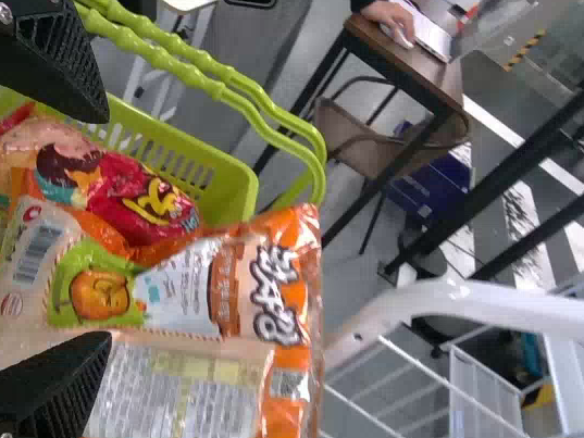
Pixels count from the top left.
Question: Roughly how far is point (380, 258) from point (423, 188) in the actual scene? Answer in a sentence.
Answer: The estimated distance from point (423, 188) to point (380, 258) is 0.54 m.

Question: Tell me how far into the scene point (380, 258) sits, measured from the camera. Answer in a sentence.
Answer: Point (380, 258) sits 2.20 m from the camera.

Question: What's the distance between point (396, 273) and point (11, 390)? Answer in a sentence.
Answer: The vector from point (396, 273) to point (11, 390) has a length of 2.15 m.

